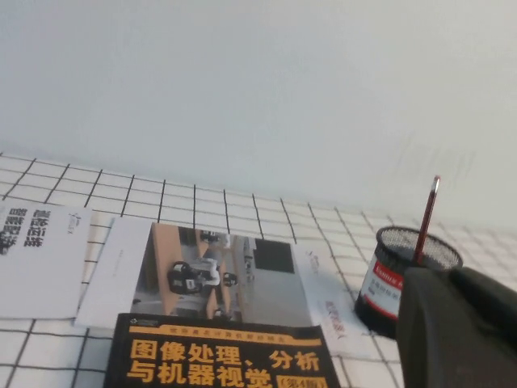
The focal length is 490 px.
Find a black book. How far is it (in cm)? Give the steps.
Location: (158, 351)
Edges: (111, 350), (328, 350)
Apparent size = 328 - 111 = 217 px
Physical size ≈ 18.2 cm
Depth = focal length * physical size / apparent size = 490 * 18.2 / 217 = 41.1 cm
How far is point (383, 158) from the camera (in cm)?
77.1
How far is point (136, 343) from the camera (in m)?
0.399
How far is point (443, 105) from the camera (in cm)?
73.6
